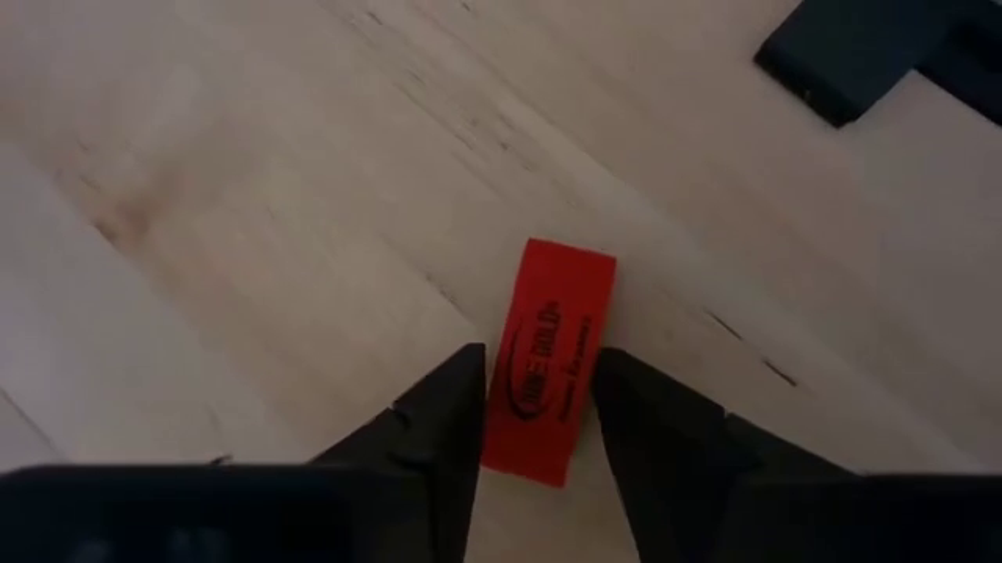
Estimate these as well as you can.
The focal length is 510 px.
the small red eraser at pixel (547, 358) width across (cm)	2
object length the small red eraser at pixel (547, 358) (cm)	5
